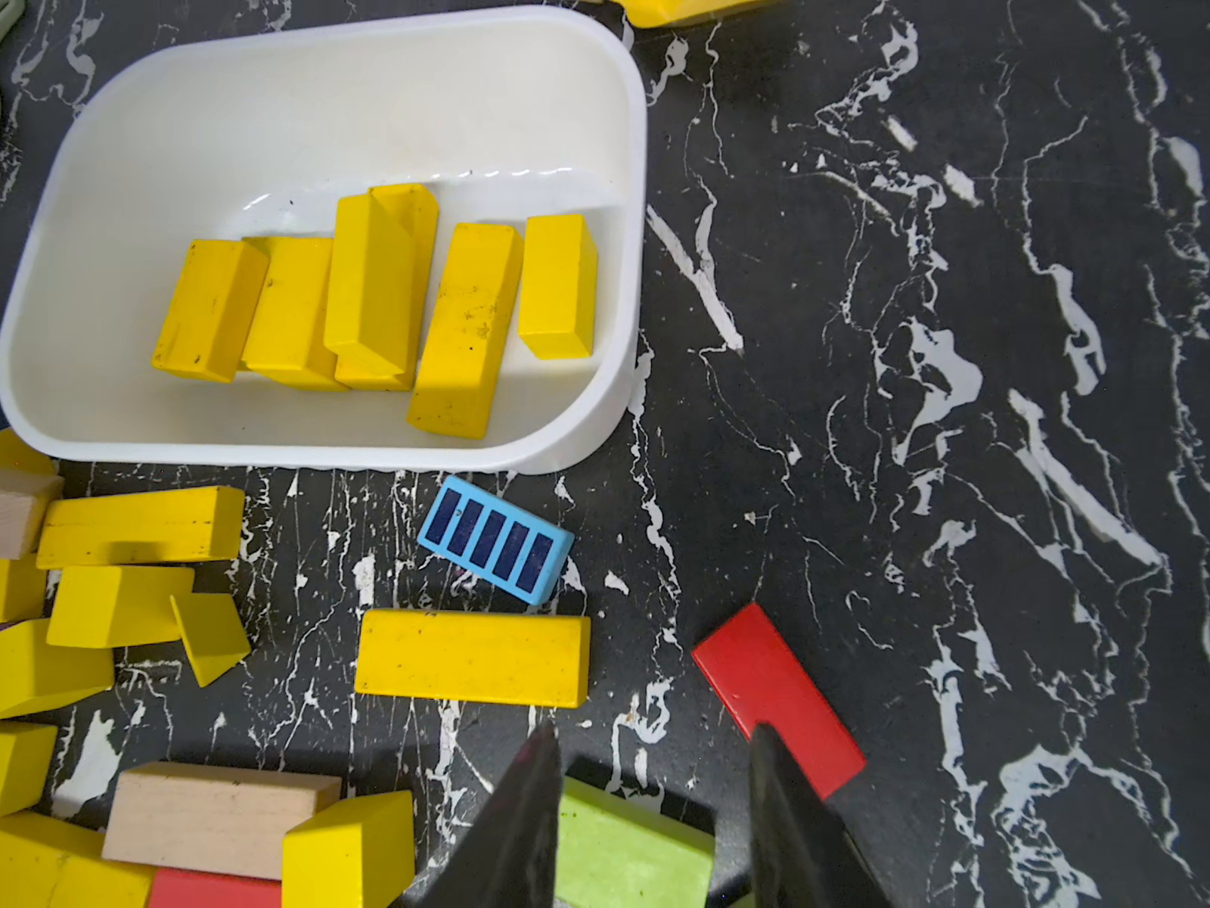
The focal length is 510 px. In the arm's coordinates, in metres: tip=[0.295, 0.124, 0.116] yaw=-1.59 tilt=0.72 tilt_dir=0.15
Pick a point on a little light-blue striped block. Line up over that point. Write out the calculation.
Little light-blue striped block: at (496, 539)
Spot straight below the gripper: (697, 672)
Error right in the picture ≈ -0.079 m
Error up in the picture ≈ 0.045 m
Picture right, in the arm's axes = (cos(yaw), sin(yaw)) = (cos(-1.59), sin(-1.59)) = (-0.019, -1.000)
Picture up, in the arm's axes = (-sin(yaw), cos(yaw)) = (1.000, -0.019)
Move = error right × picture right + error up × picture up = -0.079 × (-0.019, -1.000) + 0.045 × (1.000, -0.019) = (0.047, 0.078) m
Goal = tip + move = (0.295, 0.124) + (0.047, 0.078) = (0.342, 0.202) m
Distance to move = √(0.047² + 0.078²) = 0.091 m
Already lined up (within 0.02 m)? 0.091 ≥ 0.02, so no
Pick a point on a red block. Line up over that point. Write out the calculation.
Red block: at (776, 695)
Spot straight below the gripper: (697, 672)
Error right in the picture ≈ 0.028 m
Error up in the picture ≈ -0.005 m
Picture right, in the arm's axes = (cos(yaw), sin(yaw)) = (cos(-1.59), sin(-1.59)) = (-0.019, -1.000)
Picture up, in the arm's axes = (-sin(yaw), cos(yaw)) = (1.000, -0.019)
Move = error right × picture right + error up × picture up = 0.028 × (-0.019, -1.000) + (-0.005) × (1.000, -0.019) = (-0.006, -0.028) m
Goal = tip + move = (0.295, 0.124) + (-0.006, -0.028) = (0.289, 0.096) m
Distance to move = √((-0.006)² + (-0.028)²) = 0.029 m
Already lined up (within 0.02 m)? 0.029 ≥ 0.02, so no
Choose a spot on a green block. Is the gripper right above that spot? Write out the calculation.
Green block: at (631, 853)
Spot straight below the gripper: (697, 672)
Error right in the picture ≈ -0.023 m
Error up in the picture ≈ -0.053 m
Picture right, in the arm's axes = (cos(yaw), sin(yaw)) = (cos(-1.59), sin(-1.59)) = (-0.019, -1.000)
Picture up, in the arm's axes = (-sin(yaw), cos(yaw)) = (1.000, -0.019)
Move = error right × picture right + error up × picture up = -0.023 × (-0.019, -1.000) + (-0.053) × (1.000, -0.019) = (-0.053, 0.024) m
Goal = tip + move = (0.295, 0.124) + (-0.053, 0.024) = (0.242, 0.148) m
Distance to move = √((-0.053)² + 0.024²) = 0.058 m
Lined up (within 0.02 m)? 0.058 ≥ 0.02, so no
